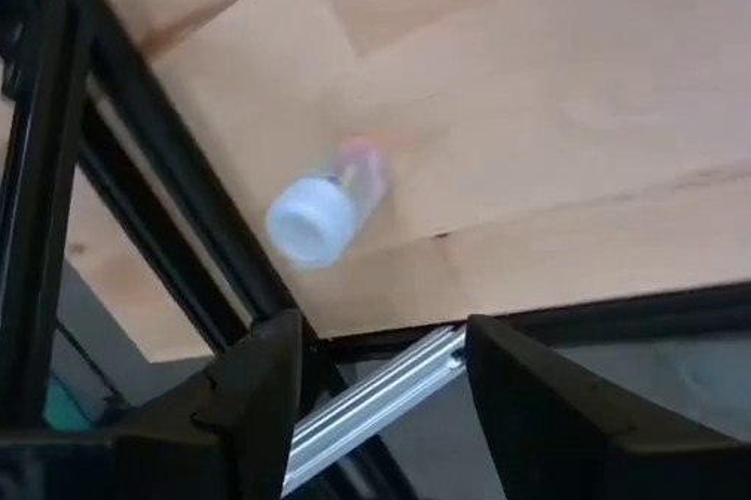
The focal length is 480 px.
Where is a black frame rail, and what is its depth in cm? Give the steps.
Location: (149, 206)
Edge pixels: (133, 243), (170, 217)
Apparent span = √((170 − 133)² + (243 − 217)²) = 45 px
True span ≈ 3.0 cm
Distance = focal length × true span ÷ apparent span = 480 × 3.0 ÷ 45 = 32.0 cm
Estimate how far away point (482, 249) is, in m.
0.240
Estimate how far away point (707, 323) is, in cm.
21.5
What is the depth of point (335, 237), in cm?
20.2
